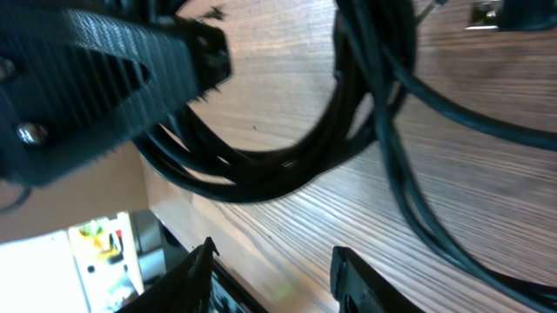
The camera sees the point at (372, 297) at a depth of 0.061m.
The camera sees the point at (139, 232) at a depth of 2.189m.
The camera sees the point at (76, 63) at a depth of 0.079m.
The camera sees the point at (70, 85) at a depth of 0.082m.
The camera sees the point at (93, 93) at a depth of 0.082m.
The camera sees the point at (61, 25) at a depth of 0.073m.
